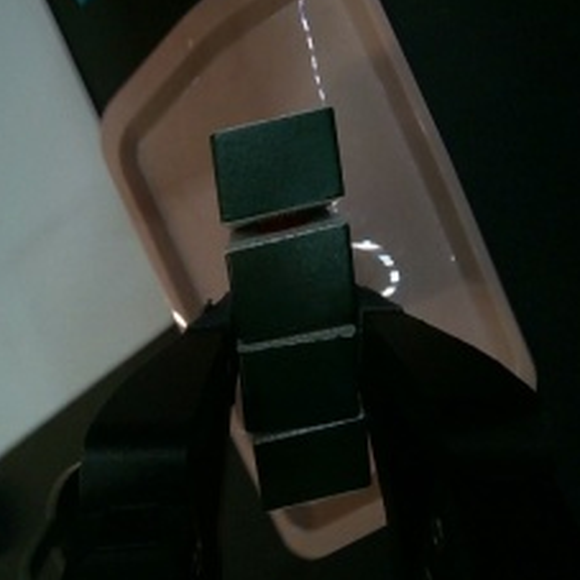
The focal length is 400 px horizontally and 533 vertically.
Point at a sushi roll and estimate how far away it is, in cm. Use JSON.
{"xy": [279, 169], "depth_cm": 10.4}
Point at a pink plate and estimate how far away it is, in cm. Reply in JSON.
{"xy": [430, 215], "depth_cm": 22.5}
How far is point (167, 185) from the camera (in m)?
0.243
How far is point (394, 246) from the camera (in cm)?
22.8
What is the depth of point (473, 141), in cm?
22.1
